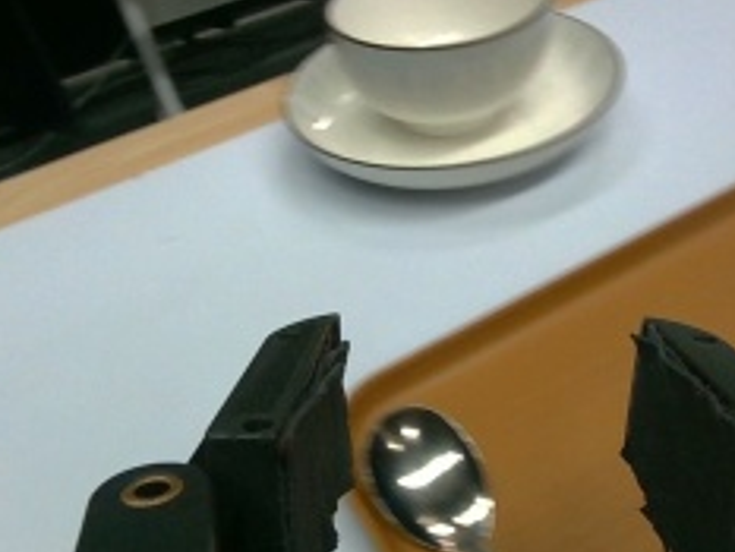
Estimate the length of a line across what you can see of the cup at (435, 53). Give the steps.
Actual size ≈ 9.7 cm
Edges: (339, 53), (540, 53)
Apparent size = 540 - 339 = 201 px
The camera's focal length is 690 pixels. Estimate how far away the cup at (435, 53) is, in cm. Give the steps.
Depth = focal length · actual size / apparent size = 690 · 9.7 / 201 = 33.3 cm
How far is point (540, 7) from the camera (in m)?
0.32
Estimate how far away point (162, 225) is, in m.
0.36
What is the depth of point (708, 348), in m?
0.09
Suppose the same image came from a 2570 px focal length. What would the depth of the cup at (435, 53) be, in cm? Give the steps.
Depth = focal length · actual size / apparent size = 2570 · 9.7 / 201 = 124.0 cm
